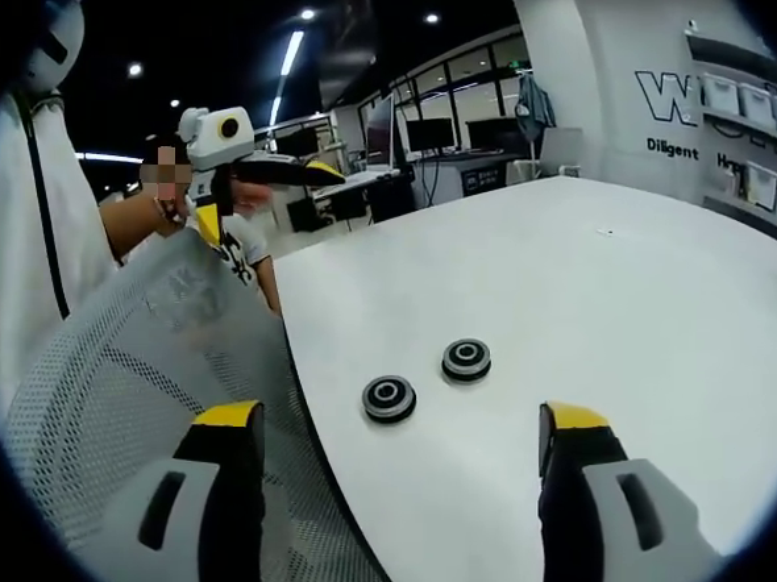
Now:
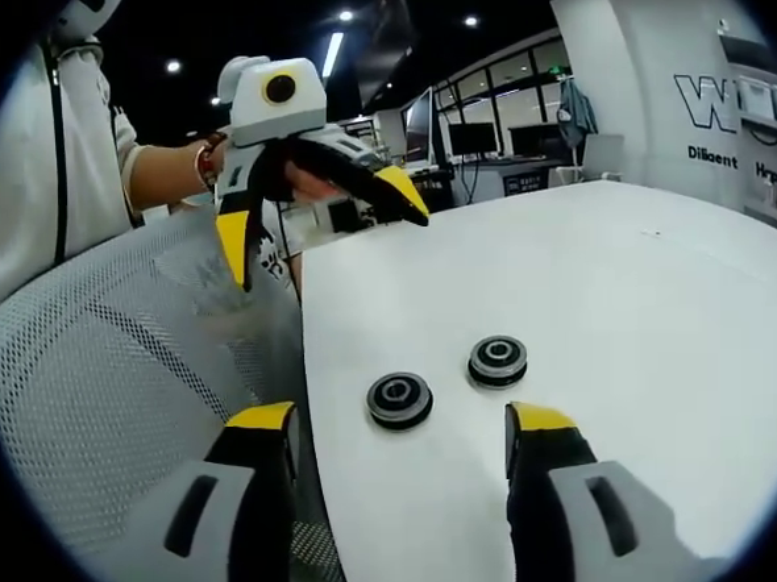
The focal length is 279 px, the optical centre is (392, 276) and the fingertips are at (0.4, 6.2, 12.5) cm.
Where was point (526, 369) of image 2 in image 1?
[490, 366]
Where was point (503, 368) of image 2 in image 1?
[471, 366]
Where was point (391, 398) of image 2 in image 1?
[383, 397]
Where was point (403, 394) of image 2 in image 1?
[392, 394]
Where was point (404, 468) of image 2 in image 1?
[401, 454]
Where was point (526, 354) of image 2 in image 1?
[489, 354]
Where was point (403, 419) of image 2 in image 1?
[394, 414]
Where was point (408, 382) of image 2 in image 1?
[395, 384]
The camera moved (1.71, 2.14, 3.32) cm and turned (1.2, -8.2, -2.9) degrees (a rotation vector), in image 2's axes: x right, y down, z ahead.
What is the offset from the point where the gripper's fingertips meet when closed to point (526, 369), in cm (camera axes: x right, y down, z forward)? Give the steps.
Same point in image 1: (490, 366)
Lens distortion: too large to triangulate
Depth by eye ~ 17.5 cm
Right of the camera ~ 9.5 cm
Down from the camera ~ 6.6 cm
Offset = (right, down, depth) - fingertips = (9.5, 6.6, 17.5) - (0.4, 6.2, 12.5) = (9.1, 0.4, 5.0) cm
Between the fingers? no
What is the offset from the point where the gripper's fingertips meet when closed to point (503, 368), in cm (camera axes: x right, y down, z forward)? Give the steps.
Same point in image 1: (471, 366)
Lens distortion: small
With the camera's turn undone = (471, 366) rotated by (-1.2, 8.2, 2.9) degrees = (512, 383)
Disparity in y = 383 - 368 = 15 px
Pixels from centre = 383 - 276 = 107 px
Depth = (focal length * move down - pixels from centre * move ahead) / disparity = (279 * 2.14 - 107 * 3.32) / 15 = (597.06 - 355.24) / 15 = 241.82 / 15 = 16.1 cm
Right of the camera ~ 7.0 cm
Down from the camera ~ 5.8 cm
Offset = (right, down, depth) - fingertips = (7.0, 5.8, 16.1) - (0.4, 6.2, 12.5) = (6.6, -0.4, 3.6) cm
Between the fingers? no
